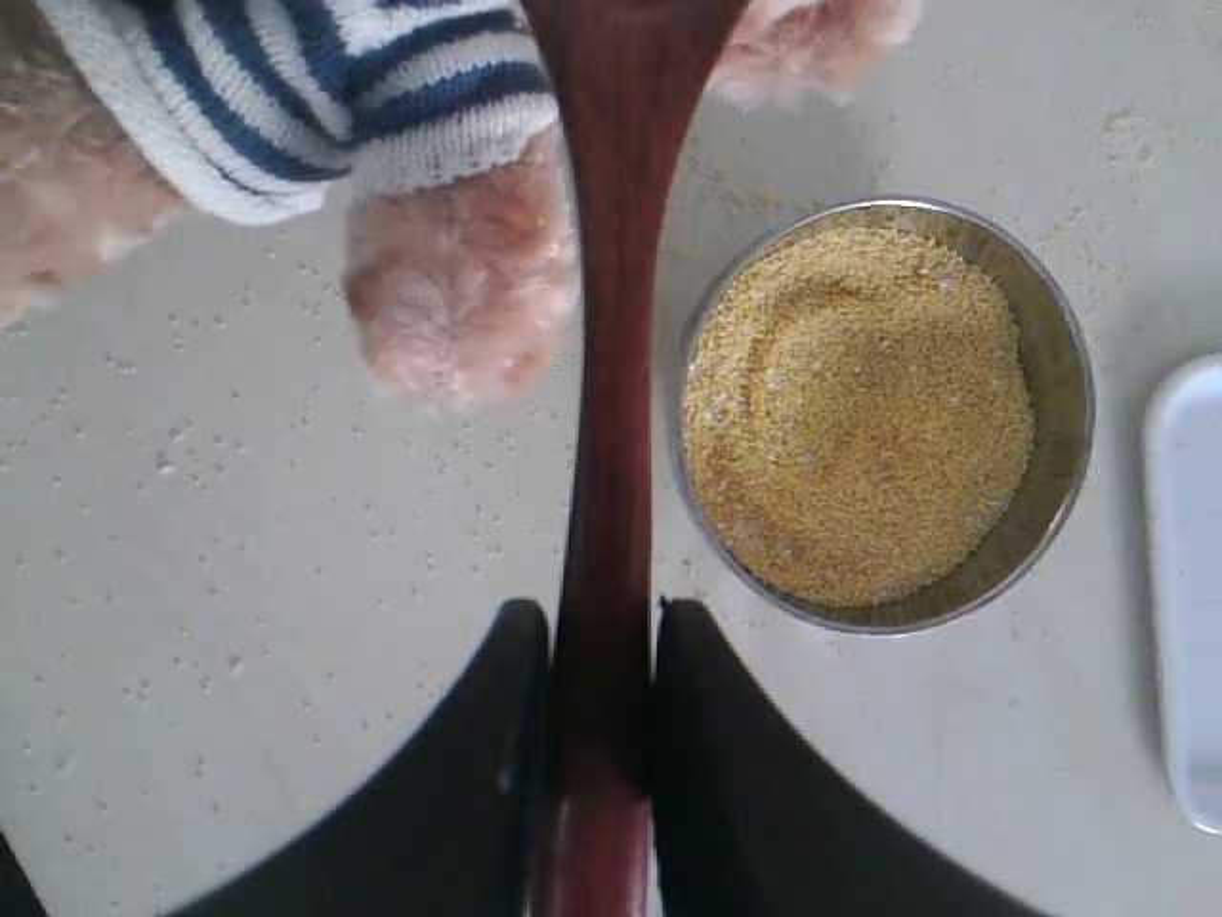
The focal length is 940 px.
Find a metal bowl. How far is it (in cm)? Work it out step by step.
Pixel: (1051, 335)
Edges: (789, 227), (978, 607)
Apparent size = √((978 - 789)² + (607 - 227)²) = 424 px
Actual size ≈ 13.7 cm
Depth = focal length × actual size / apparent size = 940 × 13.7 / 424 = 30.4 cm
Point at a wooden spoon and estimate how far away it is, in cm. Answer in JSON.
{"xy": [631, 62], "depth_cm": 11.7}
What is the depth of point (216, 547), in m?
0.328
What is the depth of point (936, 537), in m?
0.322
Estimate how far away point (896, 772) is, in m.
0.374
